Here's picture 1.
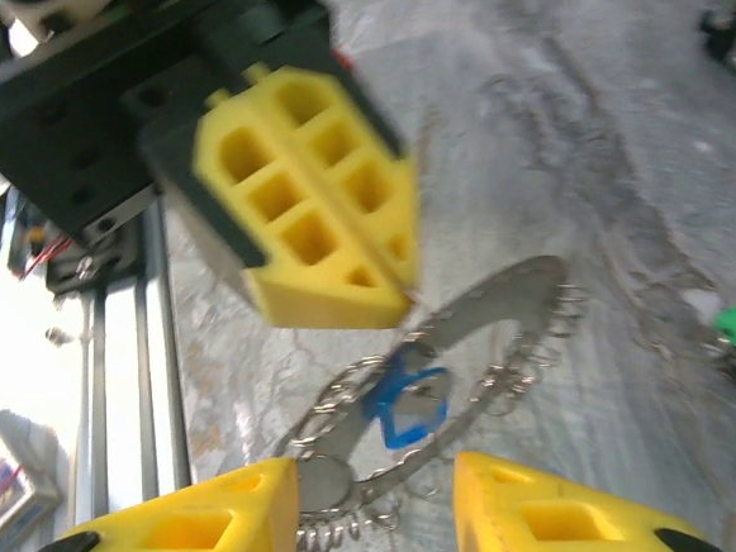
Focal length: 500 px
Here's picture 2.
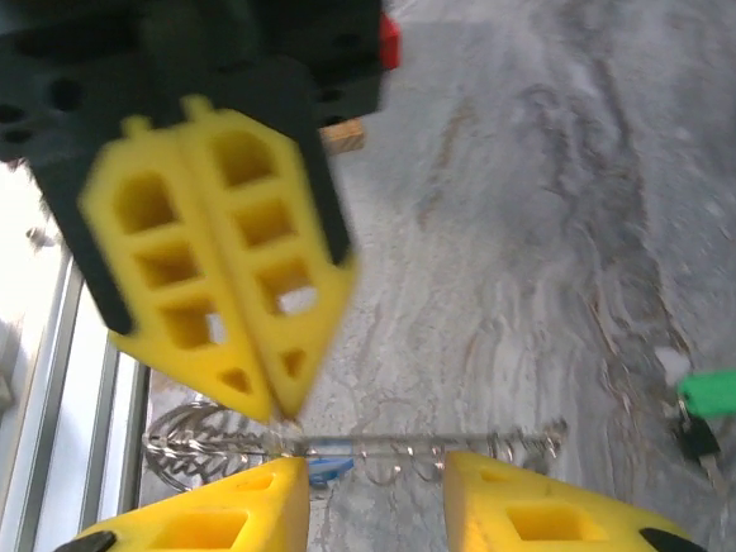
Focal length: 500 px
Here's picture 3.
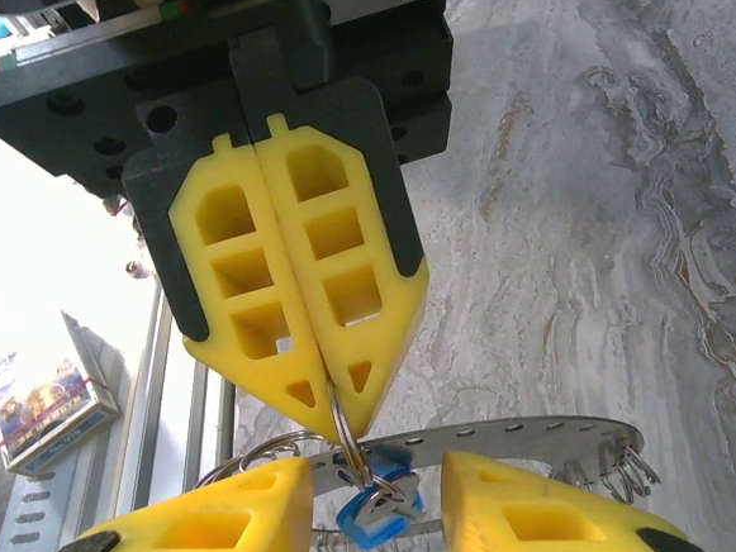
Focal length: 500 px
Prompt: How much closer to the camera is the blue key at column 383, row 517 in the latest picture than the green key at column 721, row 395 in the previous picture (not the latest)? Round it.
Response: 14 centimeters

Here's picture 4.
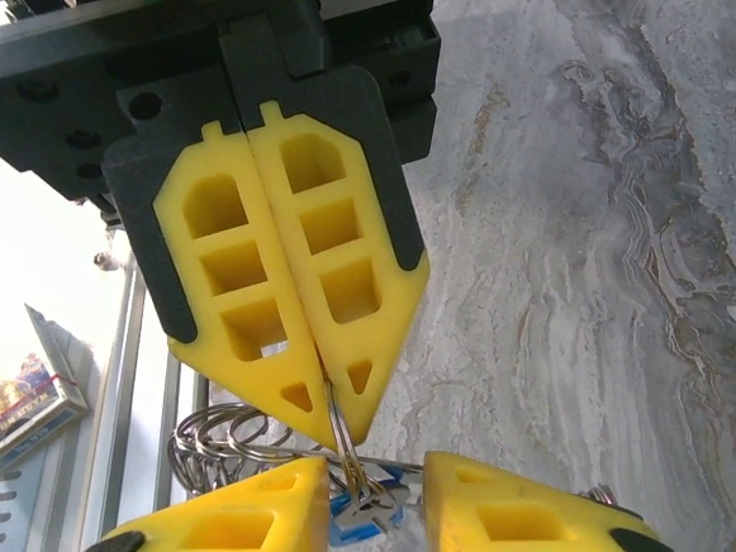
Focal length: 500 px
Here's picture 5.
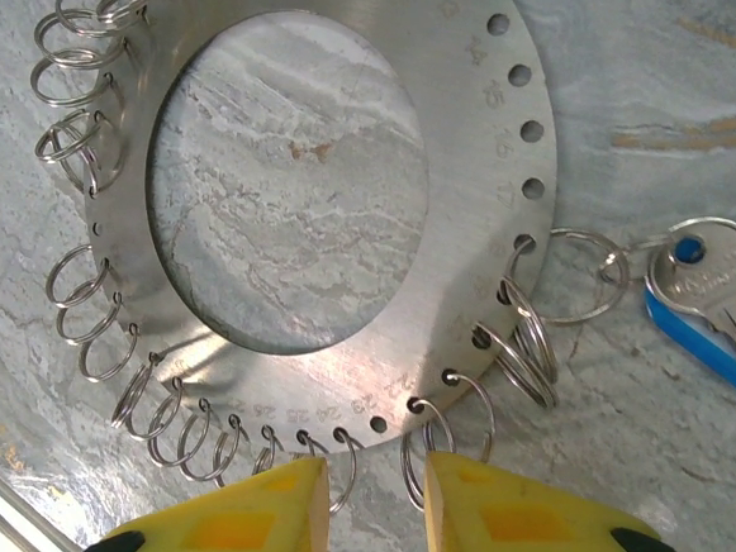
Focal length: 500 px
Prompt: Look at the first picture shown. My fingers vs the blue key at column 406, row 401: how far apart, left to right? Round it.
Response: Right: 1 centimeter

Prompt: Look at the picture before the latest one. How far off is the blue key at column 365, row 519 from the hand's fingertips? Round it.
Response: 2 centimeters

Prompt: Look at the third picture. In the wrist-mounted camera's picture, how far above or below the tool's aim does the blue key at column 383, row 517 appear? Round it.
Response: Down: 3 centimeters

